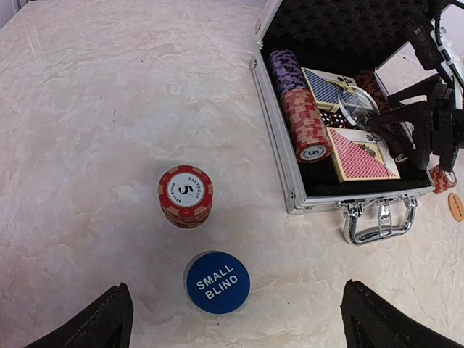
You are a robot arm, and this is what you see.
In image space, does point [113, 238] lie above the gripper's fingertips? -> Yes.
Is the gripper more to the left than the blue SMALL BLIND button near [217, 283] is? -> No.
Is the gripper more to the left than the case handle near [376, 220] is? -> Yes.
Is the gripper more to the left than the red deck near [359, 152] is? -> Yes.
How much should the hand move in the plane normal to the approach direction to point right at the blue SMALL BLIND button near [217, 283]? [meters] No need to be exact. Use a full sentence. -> To line the gripper up with the blue SMALL BLIND button near [217, 283] in its own frame, it should move 0.01 meters to the left and 0.07 meters down.
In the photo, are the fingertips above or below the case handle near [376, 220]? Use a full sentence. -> In the photo, the fingertips are below the case handle near [376, 220].
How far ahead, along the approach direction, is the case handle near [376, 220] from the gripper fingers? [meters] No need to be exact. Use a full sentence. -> To be level with the case handle near [376, 220], the gripper must still advance 0.13 meters.
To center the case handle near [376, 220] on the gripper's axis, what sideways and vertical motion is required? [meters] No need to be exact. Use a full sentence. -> To center the case handle near [376, 220] on the tool axis, the gripper moves 0.15 meters to the right and 0.06 meters down.
